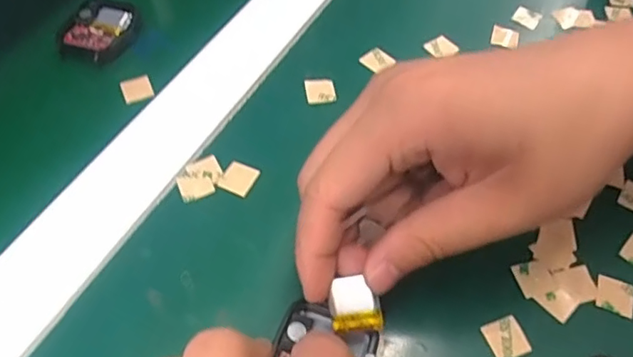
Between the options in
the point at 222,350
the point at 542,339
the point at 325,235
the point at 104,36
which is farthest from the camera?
the point at 104,36

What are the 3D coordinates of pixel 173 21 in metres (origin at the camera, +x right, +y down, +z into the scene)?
(-0.261, -0.287, 1.020)

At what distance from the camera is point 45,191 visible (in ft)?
4.134

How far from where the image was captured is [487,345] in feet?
0.731

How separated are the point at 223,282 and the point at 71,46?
0.172m

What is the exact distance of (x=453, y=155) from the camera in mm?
180

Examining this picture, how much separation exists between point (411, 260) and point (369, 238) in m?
0.031

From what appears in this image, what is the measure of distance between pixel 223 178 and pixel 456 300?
0.389 feet

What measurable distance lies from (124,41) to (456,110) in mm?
217

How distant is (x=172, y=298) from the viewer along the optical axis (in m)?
0.230

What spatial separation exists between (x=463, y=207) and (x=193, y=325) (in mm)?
115

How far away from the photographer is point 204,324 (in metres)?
0.225

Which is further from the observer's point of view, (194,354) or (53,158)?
(53,158)

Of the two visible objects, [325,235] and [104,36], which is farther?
[104,36]

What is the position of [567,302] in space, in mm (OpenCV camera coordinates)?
(105, 52, 233)

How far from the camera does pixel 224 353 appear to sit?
0.160 metres

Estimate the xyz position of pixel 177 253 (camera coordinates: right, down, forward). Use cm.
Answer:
(-6.0, 3.2, 24.1)

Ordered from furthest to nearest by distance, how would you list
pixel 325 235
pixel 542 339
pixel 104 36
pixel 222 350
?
pixel 104 36 > pixel 542 339 > pixel 325 235 > pixel 222 350

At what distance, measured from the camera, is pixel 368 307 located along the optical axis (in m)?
0.208

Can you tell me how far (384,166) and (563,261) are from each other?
0.114 meters

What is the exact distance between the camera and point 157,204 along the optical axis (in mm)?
255

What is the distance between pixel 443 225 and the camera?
193mm

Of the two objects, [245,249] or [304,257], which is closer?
[304,257]
